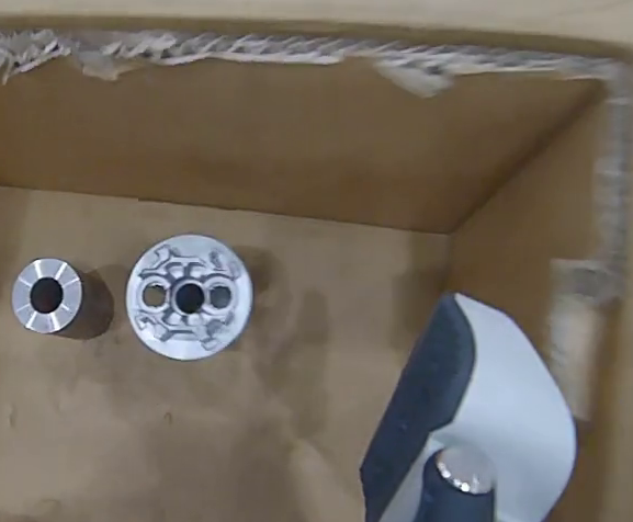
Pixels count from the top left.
A string stretched from point (467, 268) to the small metal bushing at (48, 298) would measure twenty centimetres.
The distance from the camera to the round metal flange at (189, 298) is twenty-four centimetres.
The actual distance between the round metal flange at (189, 298) and point (204, 460) is close to ten centimetres.
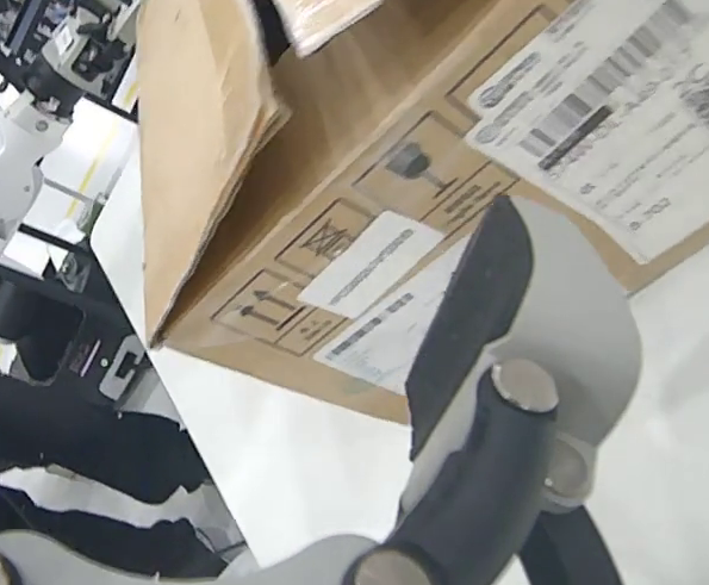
A string stretched from point (387, 580) to point (95, 47) would measure forty-nine centimetres.
The distance from the camera to point (387, 580) is seven centimetres.
The actual distance between point (368, 142) and point (296, 419) is close to twenty-six centimetres.
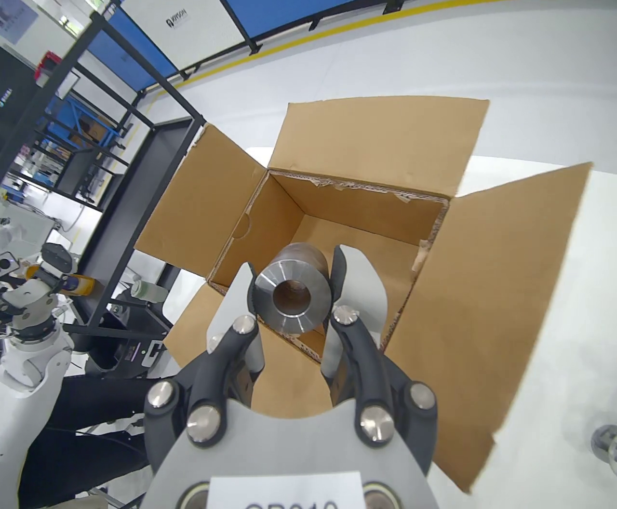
A string stretched from point (72, 439) to the hollow metal cylinder at (292, 293) would measure ninety-two centimetres.
The distance from the camera to the hollow metal cylinder at (292, 293) is twelve centimetres.
The actual distance between point (223, 310) and point (216, 58) is close to three hundred seventy-five centimetres.
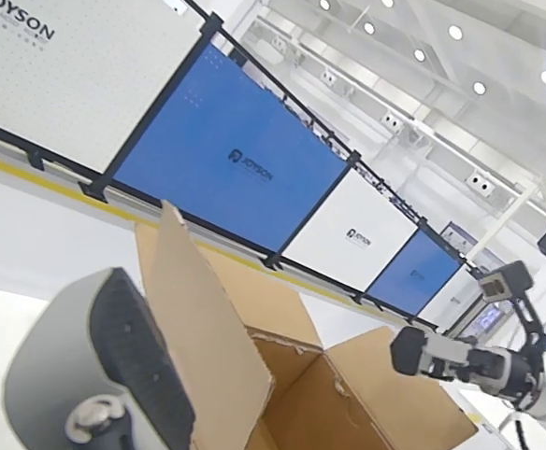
A string stretched from point (403, 287) to the box at (351, 424) would measure four hundred ninety centimetres.
The distance from the camera to point (373, 122) is eight hundred seventy-seven centimetres.
The actual distance between point (427, 292) and point (523, 149) is close to four hundred ninety-nine centimetres.
